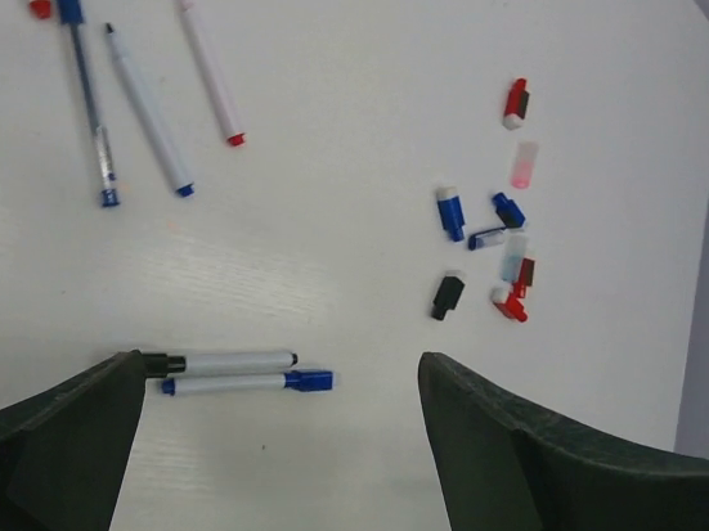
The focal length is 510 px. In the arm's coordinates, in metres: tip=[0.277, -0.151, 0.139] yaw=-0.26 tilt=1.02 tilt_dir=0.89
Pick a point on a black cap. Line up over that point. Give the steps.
Black cap: at (156, 363)
Going straight down, the gripper lands at: (149, 339)
Offset right in the image ≈ 0.001 m
Offset up in the image ≈ -0.011 m
Image right, in the arm's axes = (cos(yaw), sin(yaw)) = (cos(-0.26), sin(-0.26)) = (0.966, -0.257)
Image up, in the arm's axes = (-sin(yaw), cos(yaw)) = (0.257, 0.966)
Move = offset right · image right + offset up · image up = 0.001 · (0.966, -0.257) + (-0.011) · (0.257, 0.966) = (-0.002, -0.011) m
New position = tip + move = (0.277, -0.151) + (-0.002, -0.011) = (0.275, -0.162) m
Distance to move = √((-0.002)² + (-0.011)²) = 0.011 m
Lined up before the move (within 0.02 m)? 0.011 < 0.02, so yes
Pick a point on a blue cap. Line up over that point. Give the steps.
Blue cap: at (313, 378)
Going straight down, the gripper lands at: (149, 339)
Offset right in the image ≈ 0.096 m
Offset up in the image ≈ -0.027 m
Image right, in the arm's axes = (cos(yaw), sin(yaw)) = (cos(-0.26), sin(-0.26)) = (0.966, -0.257)
Image up, in the arm's axes = (-sin(yaw), cos(yaw)) = (0.257, 0.966)
Move = offset right · image right + offset up · image up = 0.096 · (0.966, -0.257) + (-0.027) · (0.257, 0.966) = (0.086, -0.051) m
New position = tip + move = (0.277, -0.151) + (0.086, -0.051) = (0.363, -0.202) m
Distance to move = √(0.086² + (-0.051)²) = 0.100 m
Lined up before the move (within 0.02 m)? 0.100 ≥ 0.02, so no
